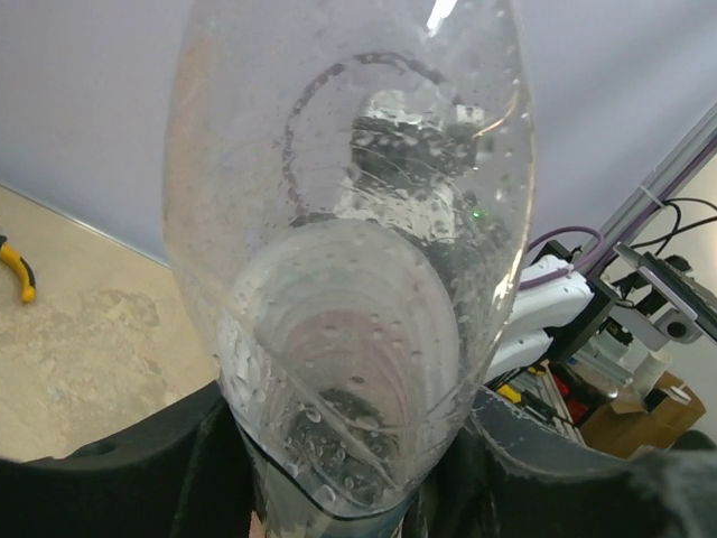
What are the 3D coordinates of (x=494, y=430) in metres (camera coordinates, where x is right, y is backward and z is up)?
(0.023, -0.080, -0.027)

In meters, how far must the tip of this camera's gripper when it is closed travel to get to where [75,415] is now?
0.383

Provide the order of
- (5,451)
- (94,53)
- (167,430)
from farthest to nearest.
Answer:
1. (94,53)
2. (5,451)
3. (167,430)

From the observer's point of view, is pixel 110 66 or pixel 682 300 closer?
pixel 682 300

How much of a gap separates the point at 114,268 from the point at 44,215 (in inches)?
4.33

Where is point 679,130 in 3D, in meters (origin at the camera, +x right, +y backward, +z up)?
(0.422, -0.616, 0.182)

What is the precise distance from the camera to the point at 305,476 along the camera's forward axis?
0.082 m

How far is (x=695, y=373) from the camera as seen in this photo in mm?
2311

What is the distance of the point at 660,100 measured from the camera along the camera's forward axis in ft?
1.956

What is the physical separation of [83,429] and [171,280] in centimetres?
24.8

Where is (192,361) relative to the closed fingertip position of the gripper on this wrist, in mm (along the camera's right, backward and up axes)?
(-184, -398, -78)

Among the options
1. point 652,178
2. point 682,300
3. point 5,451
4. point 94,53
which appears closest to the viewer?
point 5,451

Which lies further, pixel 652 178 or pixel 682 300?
pixel 652 178

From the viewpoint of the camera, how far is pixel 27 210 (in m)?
0.590

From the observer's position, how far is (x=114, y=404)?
45.3 centimetres

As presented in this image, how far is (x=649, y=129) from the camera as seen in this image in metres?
0.614

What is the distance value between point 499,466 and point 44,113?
0.718 m

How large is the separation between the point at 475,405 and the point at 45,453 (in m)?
0.417

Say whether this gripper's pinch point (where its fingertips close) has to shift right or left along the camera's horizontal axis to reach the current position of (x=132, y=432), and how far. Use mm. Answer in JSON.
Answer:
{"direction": "left", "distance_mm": 37}

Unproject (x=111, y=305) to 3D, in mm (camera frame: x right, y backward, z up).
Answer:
(-275, -545, -40)

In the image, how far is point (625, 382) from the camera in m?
1.292

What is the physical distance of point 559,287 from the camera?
46.5 cm

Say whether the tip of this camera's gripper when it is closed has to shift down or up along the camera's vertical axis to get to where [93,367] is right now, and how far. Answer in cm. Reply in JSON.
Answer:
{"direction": "down", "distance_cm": 7.0}

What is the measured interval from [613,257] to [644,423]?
5.801 feet

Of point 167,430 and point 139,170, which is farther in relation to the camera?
point 139,170

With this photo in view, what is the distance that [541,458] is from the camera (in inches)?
2.56

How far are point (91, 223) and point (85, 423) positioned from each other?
0.334 m
